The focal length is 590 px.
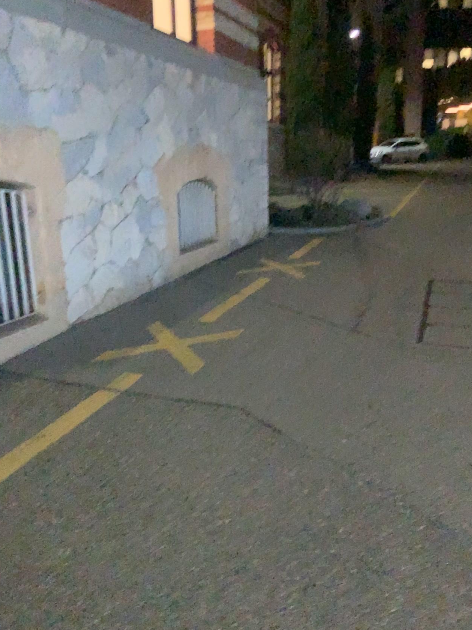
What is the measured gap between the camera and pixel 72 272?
491 centimetres

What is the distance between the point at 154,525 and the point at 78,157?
3309 millimetres

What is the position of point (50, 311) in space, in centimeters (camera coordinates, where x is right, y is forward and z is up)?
(-147, 471, 3)

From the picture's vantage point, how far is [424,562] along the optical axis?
2.19m

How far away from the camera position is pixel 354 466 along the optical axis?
9.30ft

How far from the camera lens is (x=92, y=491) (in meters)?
2.65

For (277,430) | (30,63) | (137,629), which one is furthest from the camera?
(30,63)

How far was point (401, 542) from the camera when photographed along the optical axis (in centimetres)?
230

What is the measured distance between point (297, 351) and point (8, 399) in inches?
77.9

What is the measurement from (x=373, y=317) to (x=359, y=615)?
10.7ft

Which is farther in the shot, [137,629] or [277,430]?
[277,430]

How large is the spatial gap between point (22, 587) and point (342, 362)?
2.59 metres

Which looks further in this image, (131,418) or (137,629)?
(131,418)

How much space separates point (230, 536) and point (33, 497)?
90 centimetres

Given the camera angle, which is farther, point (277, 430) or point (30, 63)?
point (30, 63)

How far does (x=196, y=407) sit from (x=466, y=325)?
2.45m

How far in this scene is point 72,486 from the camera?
8.83 feet

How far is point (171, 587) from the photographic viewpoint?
208cm

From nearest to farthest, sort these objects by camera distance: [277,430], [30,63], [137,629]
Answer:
1. [137,629]
2. [277,430]
3. [30,63]

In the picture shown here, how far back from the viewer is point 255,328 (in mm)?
4758

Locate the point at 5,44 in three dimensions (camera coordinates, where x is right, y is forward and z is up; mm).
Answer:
(-1532, 3943, 1796)

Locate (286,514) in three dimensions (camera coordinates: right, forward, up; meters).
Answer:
(0.21, 2.49, -0.83)

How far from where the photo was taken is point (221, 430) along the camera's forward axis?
322 cm
